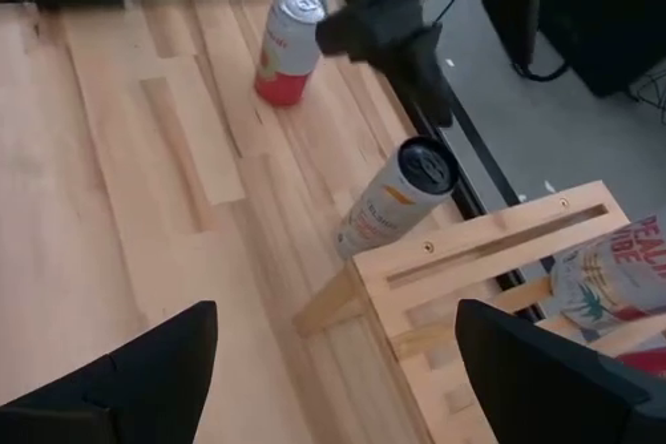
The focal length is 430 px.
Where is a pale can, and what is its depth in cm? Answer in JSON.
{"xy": [652, 270], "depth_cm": 23.6}
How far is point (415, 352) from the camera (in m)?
0.26
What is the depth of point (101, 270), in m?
0.39
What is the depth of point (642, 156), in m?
2.05
